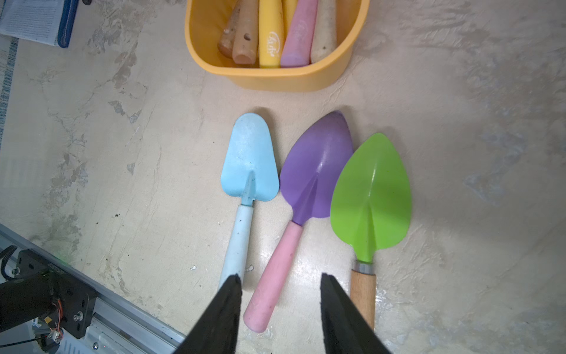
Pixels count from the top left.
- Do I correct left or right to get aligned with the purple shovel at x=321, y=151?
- right
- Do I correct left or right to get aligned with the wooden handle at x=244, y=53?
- left
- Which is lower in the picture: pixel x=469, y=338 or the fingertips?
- pixel x=469, y=338
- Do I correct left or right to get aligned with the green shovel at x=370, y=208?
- right
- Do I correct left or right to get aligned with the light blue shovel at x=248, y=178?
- left
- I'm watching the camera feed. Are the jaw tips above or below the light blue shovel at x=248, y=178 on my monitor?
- below
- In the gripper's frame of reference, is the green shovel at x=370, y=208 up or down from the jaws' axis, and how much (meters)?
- 0.028 m down
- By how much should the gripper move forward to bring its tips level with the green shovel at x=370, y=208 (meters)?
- 0.102 m
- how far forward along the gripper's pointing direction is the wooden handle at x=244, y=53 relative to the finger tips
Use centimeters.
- 15.9 cm
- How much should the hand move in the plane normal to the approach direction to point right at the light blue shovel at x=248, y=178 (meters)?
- 0.038 m to the left, then 0.022 m down
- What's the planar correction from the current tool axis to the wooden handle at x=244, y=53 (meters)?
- 0.035 m to the left, then 0.100 m up
